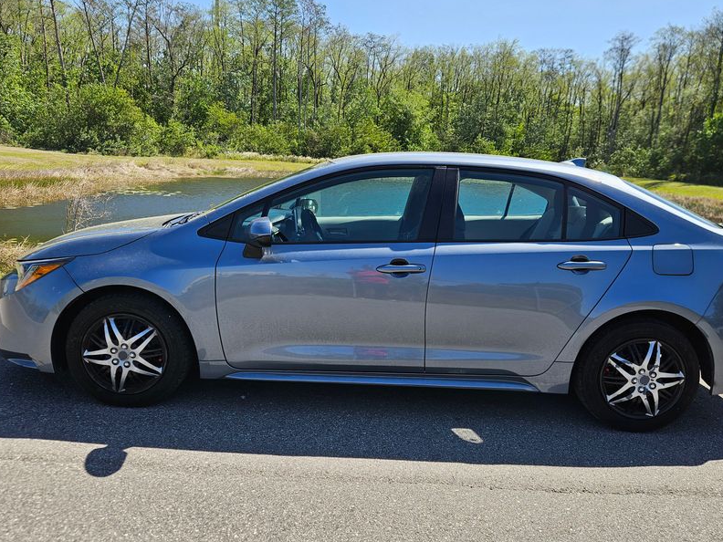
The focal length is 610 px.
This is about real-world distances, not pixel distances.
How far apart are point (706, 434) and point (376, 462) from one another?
7.05ft

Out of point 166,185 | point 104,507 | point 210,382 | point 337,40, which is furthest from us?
point 337,40

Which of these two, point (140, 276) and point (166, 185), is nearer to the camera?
point (140, 276)

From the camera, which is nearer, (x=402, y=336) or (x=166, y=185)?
(x=402, y=336)

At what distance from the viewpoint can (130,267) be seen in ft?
12.7

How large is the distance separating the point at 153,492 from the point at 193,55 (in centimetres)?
7575

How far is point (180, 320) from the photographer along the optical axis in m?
3.94

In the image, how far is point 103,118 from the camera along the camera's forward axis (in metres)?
50.2

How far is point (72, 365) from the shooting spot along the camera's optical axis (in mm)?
3963

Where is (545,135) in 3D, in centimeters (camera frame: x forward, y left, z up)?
(7747, -2347, 1727)

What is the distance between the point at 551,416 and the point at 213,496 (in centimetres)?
224

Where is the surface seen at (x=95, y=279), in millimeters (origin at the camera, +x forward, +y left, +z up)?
(3906, 1668, -55)

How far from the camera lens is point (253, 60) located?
75.0 metres

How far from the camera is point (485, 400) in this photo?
4.28 m

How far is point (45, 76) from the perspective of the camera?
197ft

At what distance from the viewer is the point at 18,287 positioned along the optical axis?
403 centimetres

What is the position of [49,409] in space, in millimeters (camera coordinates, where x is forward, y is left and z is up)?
(3925, 1965, -874)

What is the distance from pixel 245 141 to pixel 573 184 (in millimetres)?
62874

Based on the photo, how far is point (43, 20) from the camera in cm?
6312

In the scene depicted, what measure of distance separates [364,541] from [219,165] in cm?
4829

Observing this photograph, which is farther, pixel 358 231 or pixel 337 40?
pixel 337 40

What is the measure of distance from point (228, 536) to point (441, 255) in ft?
6.46

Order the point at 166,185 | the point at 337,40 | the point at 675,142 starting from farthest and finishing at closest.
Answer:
1. the point at 337,40
2. the point at 675,142
3. the point at 166,185
